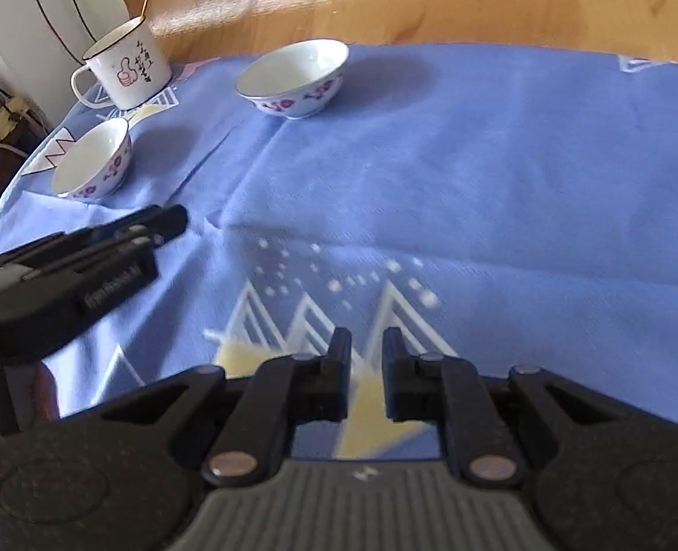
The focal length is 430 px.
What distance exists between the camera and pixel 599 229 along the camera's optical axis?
0.625 ft

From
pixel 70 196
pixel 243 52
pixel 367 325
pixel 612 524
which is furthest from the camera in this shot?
pixel 243 52

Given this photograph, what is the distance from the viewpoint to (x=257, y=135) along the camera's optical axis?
1.060 ft

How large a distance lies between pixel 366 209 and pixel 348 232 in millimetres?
19

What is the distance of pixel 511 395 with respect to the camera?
83 millimetres

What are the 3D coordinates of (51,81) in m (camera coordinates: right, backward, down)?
(-0.475, -0.550, -0.299)

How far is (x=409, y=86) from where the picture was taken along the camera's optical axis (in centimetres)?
30.7

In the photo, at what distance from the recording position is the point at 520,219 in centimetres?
21.0

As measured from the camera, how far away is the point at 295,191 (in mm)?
271

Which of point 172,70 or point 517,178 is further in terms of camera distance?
point 172,70

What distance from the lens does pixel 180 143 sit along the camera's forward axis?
0.351m

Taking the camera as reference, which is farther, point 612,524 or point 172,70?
point 172,70

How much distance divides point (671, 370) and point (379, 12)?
15.25 inches

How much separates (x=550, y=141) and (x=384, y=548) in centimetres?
25.2

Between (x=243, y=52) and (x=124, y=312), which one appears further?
(x=243, y=52)

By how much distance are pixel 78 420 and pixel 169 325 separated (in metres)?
0.185

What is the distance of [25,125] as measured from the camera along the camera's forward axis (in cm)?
54.4

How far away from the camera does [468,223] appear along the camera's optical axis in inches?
8.58

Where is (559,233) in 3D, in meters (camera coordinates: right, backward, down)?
(0.108, -0.198, -0.019)

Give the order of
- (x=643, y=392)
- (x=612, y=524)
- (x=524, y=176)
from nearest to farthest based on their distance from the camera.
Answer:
(x=612, y=524) < (x=643, y=392) < (x=524, y=176)

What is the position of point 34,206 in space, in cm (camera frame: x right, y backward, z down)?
(-33.3, -39.2, -6.6)

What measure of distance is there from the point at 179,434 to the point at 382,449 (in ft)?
0.392

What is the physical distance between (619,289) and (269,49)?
417 mm
